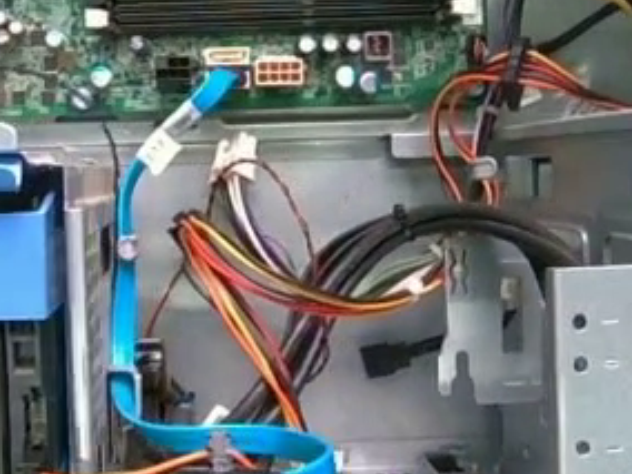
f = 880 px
From the lens, the spot at column 257, row 87 is about 350 millimetres away.
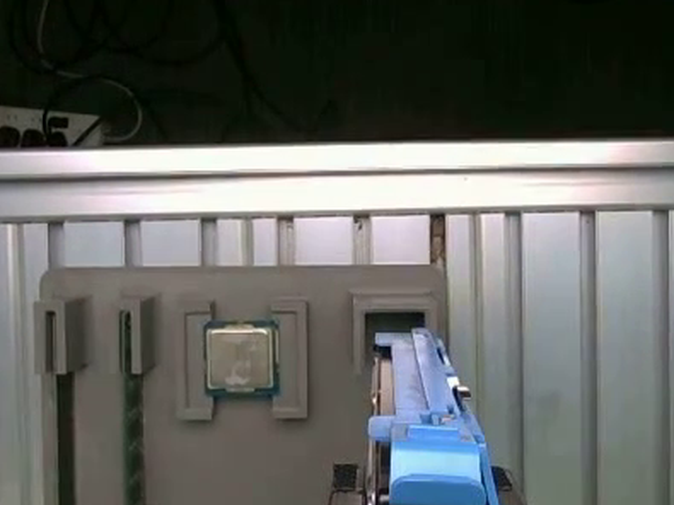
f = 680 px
From the lens, the spot at column 183, row 123 is about 1194 millimetres away.
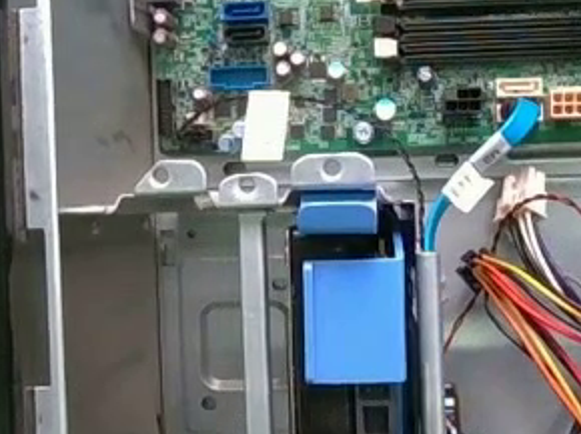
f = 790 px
From the lens, the spot at column 547, row 183 is about 305 millimetres away.
